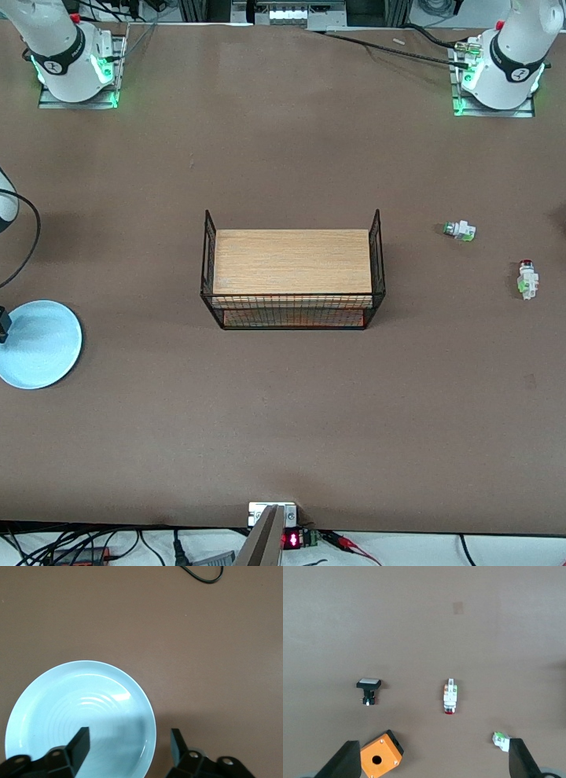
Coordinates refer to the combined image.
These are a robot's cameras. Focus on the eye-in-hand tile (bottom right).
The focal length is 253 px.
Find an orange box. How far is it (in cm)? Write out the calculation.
Pixel: (380, 755)
Opposite edges: (371, 741), (389, 770)
Apparent span = sqrt((389 - 371)^2 + (770 - 741)^2) = 34 px
True span ≈ 7.6 cm
Depth = focal length * true span / apparent span = 253 * 7.6 / 34 = 56.6 cm
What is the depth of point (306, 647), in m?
0.61
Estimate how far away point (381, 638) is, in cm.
61.2
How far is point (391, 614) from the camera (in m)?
0.61
